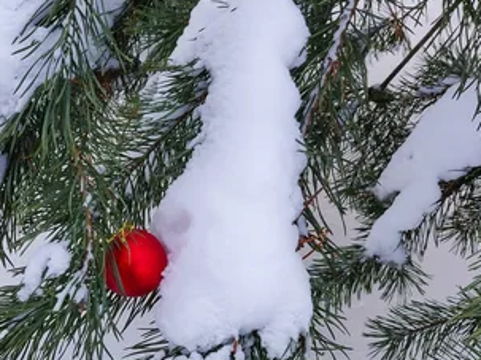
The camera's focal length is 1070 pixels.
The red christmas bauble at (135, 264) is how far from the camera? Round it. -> approx. 90 centimetres
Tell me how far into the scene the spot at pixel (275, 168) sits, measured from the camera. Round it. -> approx. 92 centimetres
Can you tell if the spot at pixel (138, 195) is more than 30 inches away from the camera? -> yes
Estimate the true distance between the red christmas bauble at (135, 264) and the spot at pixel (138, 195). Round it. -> approx. 21 centimetres
